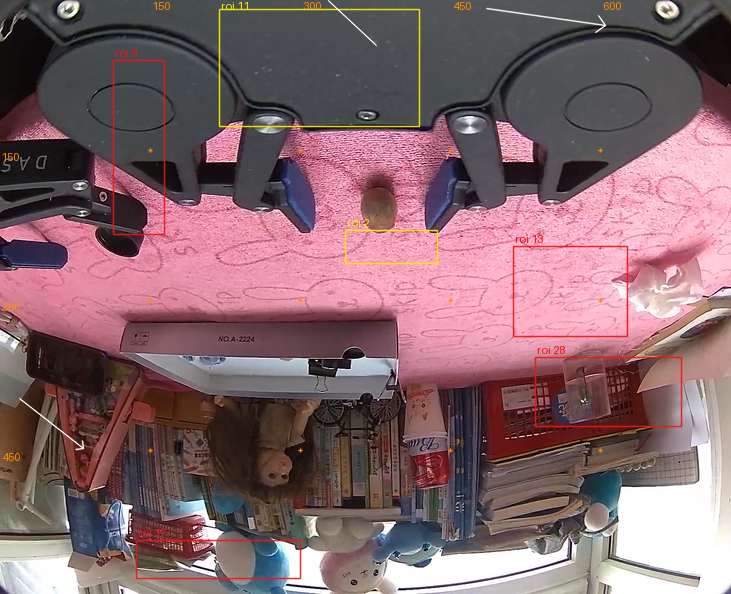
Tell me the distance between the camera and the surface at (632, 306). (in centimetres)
28.5
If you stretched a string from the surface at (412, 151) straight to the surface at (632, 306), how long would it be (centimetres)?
31.1
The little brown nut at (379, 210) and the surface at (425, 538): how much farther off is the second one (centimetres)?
40.7
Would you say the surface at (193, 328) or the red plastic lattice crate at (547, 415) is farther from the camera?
red plastic lattice crate at (547, 415)
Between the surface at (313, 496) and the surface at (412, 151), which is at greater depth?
surface at (313, 496)
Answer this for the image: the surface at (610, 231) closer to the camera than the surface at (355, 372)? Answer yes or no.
yes
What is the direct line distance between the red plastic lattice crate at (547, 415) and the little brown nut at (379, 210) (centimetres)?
58.5
